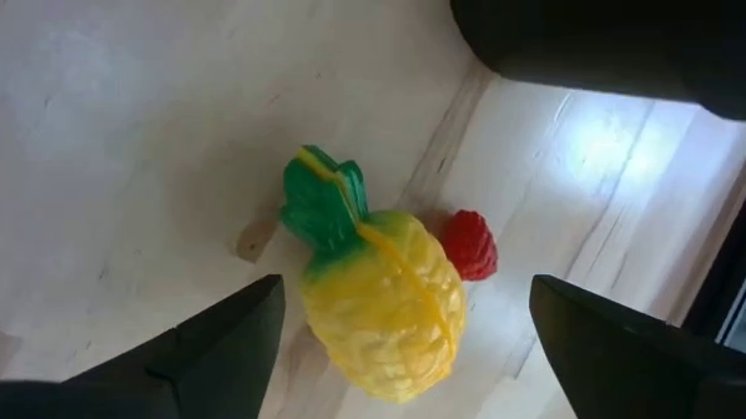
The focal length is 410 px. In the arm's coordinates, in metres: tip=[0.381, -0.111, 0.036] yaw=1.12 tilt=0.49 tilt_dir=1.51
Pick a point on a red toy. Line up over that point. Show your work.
Red toy: at (467, 238)
Where the gripper would land: (413, 287)
Offset right in the image: about 0.042 m
Offset up in the image: about 0.003 m
Image right, in the arm's axes = (cos(yaw), sin(yaw)) = (cos(1.12), sin(1.12)) = (0.436, 0.900)
Image up, in the arm's axes = (-sin(yaw), cos(yaw)) = (-0.900, 0.436)
Move = offset right * image right + offset up * image up = 0.042 * (0.436, 0.900) + 0.003 * (-0.900, 0.436) = (0.016, 0.039) m
Target = tip + move = (0.381, -0.111) + (0.016, 0.039) = (0.397, -0.072) m
Length of the move = sqrt(0.016^2 + 0.039^2) = 0.042 m
Lined up to begin with (within 0.02 m)? 0.042 >= 0.02, so no
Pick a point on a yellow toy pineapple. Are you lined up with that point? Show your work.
Yellow toy pineapple: at (384, 294)
Where the gripper would land: (413, 287)
Offset right in the image: about -0.008 m
Offset up in the image: about -0.002 m
Image right, in the arm's axes = (cos(yaw), sin(yaw)) = (cos(1.12), sin(1.12)) = (0.436, 0.900)
Image up, in the arm's axes = (-sin(yaw), cos(yaw)) = (-0.900, 0.436)
Move = offset right * image right + offset up * image up = -0.008 * (0.436, 0.900) + (-0.002) * (-0.900, 0.436) = (-0.002, -0.008) m
Target = tip + move = (0.381, -0.111) + (-0.002, -0.008) = (0.379, -0.119) m
Length of the move = sqrt((-0.002)^2 + (-0.008)^2) = 0.008 m
Lined up (within 0.02 m)? 0.008 < 0.02, so yes
